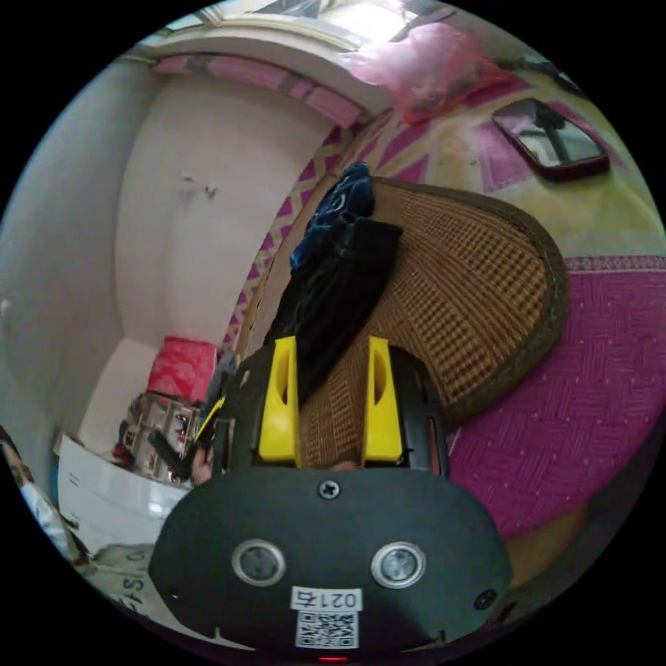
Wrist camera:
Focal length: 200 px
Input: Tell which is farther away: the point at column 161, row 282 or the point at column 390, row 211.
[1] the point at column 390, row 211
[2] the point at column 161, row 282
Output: [2] the point at column 161, row 282
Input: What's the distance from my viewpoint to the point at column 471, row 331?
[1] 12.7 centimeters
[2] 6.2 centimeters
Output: [1] 12.7 centimeters
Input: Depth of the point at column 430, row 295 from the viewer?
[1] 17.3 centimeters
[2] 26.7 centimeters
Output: [1] 17.3 centimeters
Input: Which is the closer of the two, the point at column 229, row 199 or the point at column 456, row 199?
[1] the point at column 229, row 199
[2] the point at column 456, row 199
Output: [2] the point at column 456, row 199
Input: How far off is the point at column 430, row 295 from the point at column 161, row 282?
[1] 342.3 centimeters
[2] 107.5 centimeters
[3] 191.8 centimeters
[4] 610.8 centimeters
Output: [1] 342.3 centimeters
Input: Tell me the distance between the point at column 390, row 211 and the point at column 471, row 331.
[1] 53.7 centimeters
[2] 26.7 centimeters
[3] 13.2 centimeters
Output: [2] 26.7 centimeters
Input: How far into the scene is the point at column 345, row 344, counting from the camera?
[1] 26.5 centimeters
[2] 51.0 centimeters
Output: [1] 26.5 centimeters
